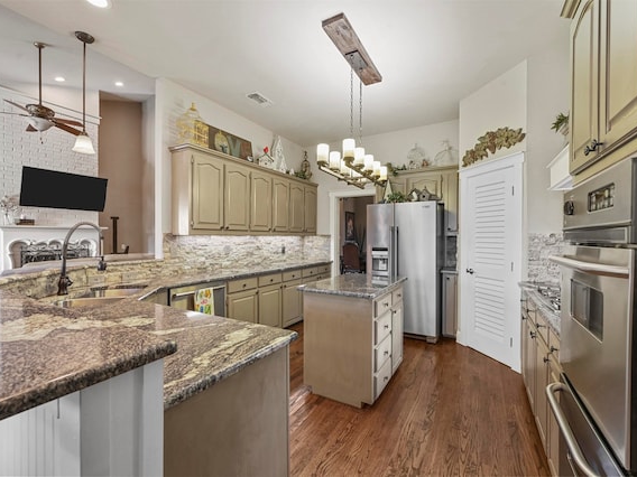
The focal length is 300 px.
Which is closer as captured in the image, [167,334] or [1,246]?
[167,334]

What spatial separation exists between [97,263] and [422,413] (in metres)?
2.98

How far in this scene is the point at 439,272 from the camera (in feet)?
13.1

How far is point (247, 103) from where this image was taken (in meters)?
4.01

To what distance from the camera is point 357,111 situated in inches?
165

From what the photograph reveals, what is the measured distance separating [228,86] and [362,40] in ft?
5.66

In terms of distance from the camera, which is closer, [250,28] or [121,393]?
[121,393]

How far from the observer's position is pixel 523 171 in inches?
115

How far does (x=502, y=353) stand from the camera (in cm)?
309

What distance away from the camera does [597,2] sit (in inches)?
43.2

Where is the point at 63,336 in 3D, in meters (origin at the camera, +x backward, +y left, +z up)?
(-0.58, 0.48, -0.19)

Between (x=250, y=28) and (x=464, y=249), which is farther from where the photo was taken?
(x=464, y=249)

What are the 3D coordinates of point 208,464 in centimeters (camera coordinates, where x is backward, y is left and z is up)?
(-88, 32, -66)

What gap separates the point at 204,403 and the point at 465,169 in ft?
12.2

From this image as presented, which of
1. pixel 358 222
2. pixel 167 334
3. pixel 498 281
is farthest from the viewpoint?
pixel 358 222

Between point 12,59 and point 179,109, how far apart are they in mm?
1857

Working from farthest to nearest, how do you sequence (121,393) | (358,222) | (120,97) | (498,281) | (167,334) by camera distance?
(358,222) → (120,97) → (498,281) → (167,334) → (121,393)

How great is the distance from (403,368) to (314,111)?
11.5ft

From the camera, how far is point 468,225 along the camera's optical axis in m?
3.57

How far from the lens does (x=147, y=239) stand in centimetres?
516

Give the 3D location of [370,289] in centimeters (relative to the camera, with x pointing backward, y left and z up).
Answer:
(-247, -44, -43)

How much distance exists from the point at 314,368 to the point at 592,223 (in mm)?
2201

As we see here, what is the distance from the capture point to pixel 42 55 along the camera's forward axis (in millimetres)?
3211
